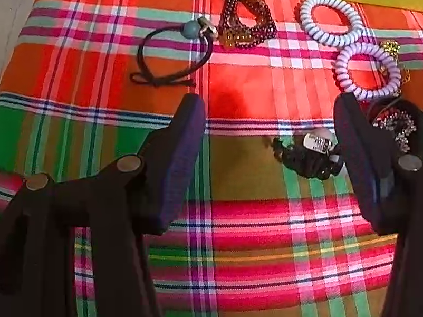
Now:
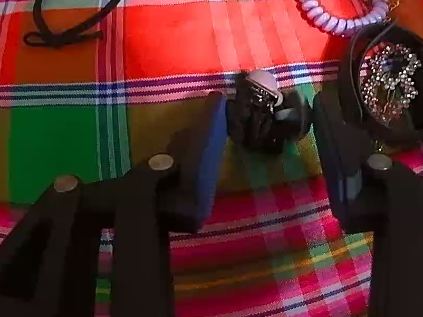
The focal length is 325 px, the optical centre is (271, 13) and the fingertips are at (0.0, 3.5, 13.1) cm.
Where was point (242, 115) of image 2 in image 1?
[300, 155]
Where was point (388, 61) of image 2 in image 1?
[393, 123]
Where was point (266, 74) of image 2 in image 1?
[309, 125]
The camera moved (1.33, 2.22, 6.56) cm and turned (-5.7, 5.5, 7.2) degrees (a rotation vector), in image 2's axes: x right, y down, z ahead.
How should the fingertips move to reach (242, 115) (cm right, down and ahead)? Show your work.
Match in image 1: (300, 155)
Lens distortion: too large to triangulate
Depth: about 11.9 cm
Right of the camera: about -1.1 cm
Down from the camera: about 3.9 cm
Offset = (right, down, depth) - fingertips = (-1.1, 3.9, 11.9) - (0.0, 3.5, 13.1) = (-1.1, 0.4, -1.2) cm
Between the fingers? yes
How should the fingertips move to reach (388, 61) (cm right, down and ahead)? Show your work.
Match in image 1: (393, 123)
Lens distortion: too large to triangulate
Depth: about 15.9 cm
Right of the camera: about 6.1 cm
Down from the camera: about 2.5 cm
Offset = (right, down, depth) - fingertips = (6.1, 2.5, 15.9) - (0.0, 3.5, 13.1) = (6.1, -1.0, 2.8) cm
Between the fingers? no
